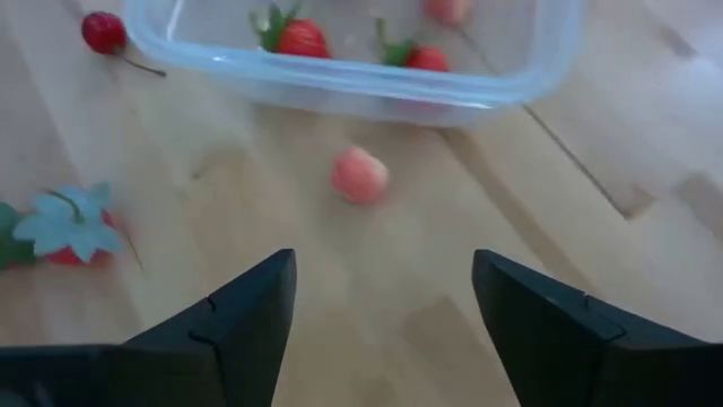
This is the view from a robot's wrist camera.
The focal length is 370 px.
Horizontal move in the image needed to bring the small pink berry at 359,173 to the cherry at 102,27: left.
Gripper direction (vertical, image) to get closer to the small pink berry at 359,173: up.
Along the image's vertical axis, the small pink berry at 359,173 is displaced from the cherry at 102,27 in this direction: down.
